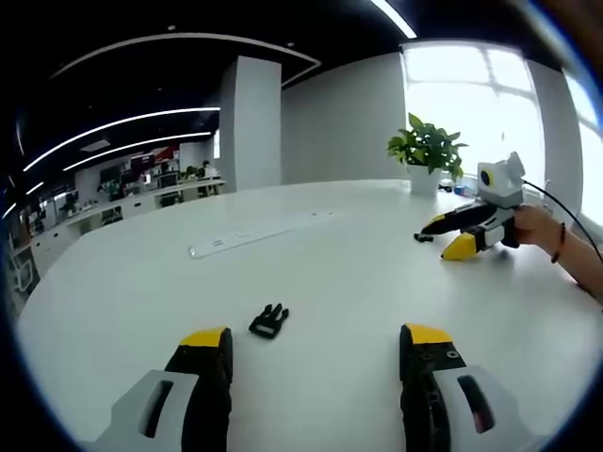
If you stretched a string from the white pillar at pixel (251, 122) straight to point (382, 93), how long would it be, in cm?
162.0
I want to know how far point (288, 201) is from the camera. [cm]
50.2
For this image, determine the depth of the long flat white strip at pixel (259, 234). [cm]
28.2
